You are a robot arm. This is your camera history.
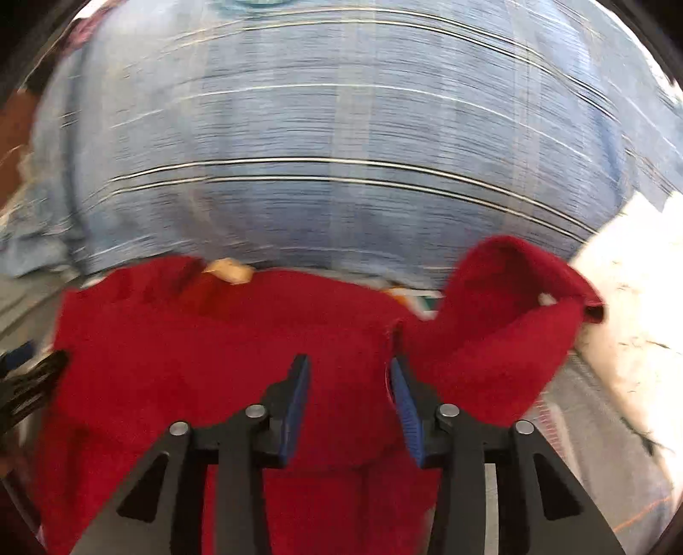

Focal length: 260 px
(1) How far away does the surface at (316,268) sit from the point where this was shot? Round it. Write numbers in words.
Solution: Ten inches
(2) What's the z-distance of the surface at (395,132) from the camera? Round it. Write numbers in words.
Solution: Seven inches
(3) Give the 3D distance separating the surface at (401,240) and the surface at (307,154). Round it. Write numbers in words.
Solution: Four inches
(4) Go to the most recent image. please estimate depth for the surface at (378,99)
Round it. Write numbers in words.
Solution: Seven inches
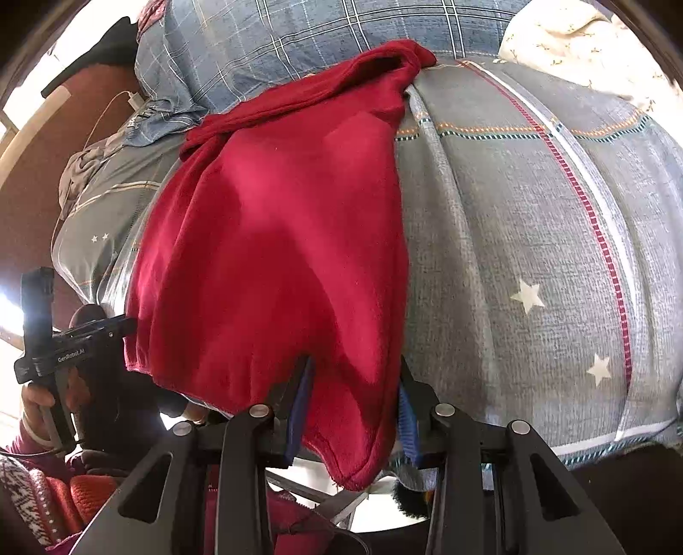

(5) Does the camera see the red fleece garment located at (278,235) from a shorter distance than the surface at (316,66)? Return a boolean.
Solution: True
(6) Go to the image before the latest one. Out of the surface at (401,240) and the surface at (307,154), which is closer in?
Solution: The surface at (307,154)
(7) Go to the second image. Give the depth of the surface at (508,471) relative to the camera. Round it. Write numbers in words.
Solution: Two inches
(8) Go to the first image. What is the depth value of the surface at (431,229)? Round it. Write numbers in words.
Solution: Nine inches
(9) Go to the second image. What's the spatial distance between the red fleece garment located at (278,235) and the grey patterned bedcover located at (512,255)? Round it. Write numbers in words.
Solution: Five inches
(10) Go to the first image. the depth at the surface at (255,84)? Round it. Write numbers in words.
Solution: Seven inches
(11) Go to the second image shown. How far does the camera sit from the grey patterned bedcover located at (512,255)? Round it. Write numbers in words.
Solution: Four inches
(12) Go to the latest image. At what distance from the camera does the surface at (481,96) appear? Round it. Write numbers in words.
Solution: Six inches
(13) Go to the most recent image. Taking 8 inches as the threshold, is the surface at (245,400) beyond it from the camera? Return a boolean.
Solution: False
